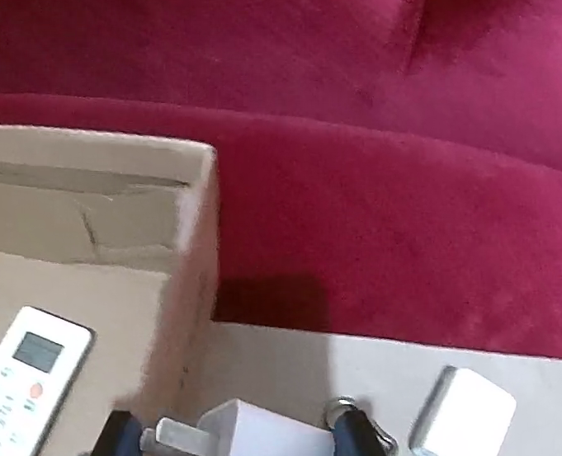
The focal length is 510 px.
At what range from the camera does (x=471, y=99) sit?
0.376 meters

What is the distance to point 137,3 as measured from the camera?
34.2 cm

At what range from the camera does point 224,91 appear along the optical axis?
395mm

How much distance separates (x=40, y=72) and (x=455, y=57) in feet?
1.107

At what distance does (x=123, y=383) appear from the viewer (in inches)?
10.29

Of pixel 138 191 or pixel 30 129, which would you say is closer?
pixel 30 129

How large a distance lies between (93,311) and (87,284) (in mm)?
19

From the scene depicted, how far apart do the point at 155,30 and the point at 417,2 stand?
0.634 ft

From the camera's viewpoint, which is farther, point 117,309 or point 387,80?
point 387,80

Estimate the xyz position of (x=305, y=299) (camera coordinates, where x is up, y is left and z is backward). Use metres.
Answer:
(-0.042, -0.015, -0.301)

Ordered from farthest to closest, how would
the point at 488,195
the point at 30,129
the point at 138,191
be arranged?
1. the point at 488,195
2. the point at 138,191
3. the point at 30,129

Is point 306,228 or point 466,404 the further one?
point 306,228

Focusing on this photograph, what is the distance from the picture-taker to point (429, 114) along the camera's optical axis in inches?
15.36

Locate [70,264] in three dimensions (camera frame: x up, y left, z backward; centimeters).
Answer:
(-2.1, 13.1, -29.9)

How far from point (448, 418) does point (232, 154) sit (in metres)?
0.230

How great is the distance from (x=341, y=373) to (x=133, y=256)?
5.39 inches

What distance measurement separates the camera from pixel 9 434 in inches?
8.55

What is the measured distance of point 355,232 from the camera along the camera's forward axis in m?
0.333

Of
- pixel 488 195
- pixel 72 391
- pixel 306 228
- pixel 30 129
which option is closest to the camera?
pixel 30 129

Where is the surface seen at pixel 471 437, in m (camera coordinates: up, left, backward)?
(-0.106, -0.102, -0.237)

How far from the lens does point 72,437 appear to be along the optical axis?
0.790 feet

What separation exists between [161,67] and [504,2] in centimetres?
26.6

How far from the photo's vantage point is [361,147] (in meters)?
0.383
